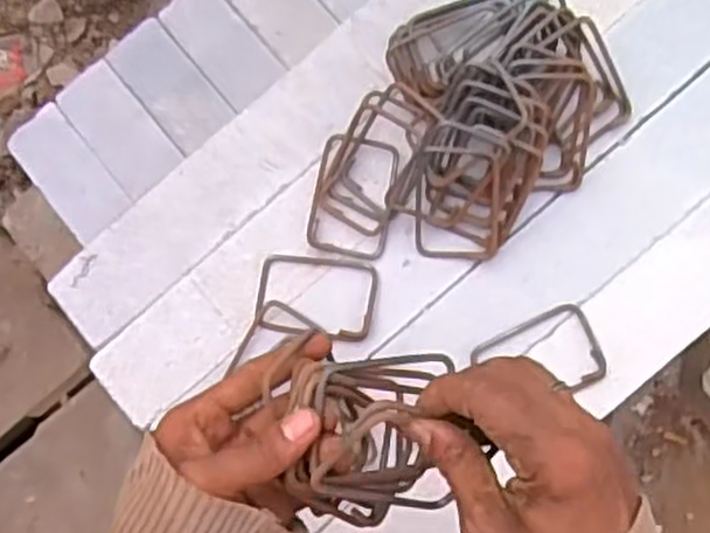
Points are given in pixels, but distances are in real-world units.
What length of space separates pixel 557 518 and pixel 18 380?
1.389m

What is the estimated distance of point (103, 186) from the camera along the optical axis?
89.4cm

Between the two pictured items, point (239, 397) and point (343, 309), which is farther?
point (343, 309)

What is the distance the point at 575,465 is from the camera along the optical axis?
1.109ft

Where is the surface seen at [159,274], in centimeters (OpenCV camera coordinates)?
(-16.0, 0.6, 67.6)

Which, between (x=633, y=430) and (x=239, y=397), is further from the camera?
(x=633, y=430)

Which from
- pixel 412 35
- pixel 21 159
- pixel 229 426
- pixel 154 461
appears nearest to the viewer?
pixel 154 461

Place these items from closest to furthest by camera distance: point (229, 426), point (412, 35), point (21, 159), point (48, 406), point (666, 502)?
point (229, 426), point (412, 35), point (21, 159), point (666, 502), point (48, 406)

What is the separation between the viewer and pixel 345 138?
65.3cm

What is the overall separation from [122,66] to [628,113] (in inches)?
21.17

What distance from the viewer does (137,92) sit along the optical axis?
89.5cm

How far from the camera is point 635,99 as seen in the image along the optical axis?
65.3 cm

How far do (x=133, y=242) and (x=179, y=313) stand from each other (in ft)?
0.232

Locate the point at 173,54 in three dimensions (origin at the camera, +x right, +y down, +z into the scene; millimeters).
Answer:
(-197, -229, 895)

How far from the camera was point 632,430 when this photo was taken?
1236mm

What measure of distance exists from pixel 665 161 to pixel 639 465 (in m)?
0.711

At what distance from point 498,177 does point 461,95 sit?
66mm

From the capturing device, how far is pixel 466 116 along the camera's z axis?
2.015 feet

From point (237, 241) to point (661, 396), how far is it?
2.691 ft

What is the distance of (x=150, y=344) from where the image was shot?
668 millimetres

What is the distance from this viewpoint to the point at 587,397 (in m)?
0.635

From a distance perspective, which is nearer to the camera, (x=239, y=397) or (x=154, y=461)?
(x=154, y=461)

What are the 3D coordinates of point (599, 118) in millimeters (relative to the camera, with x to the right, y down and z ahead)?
(189, -115, 652)
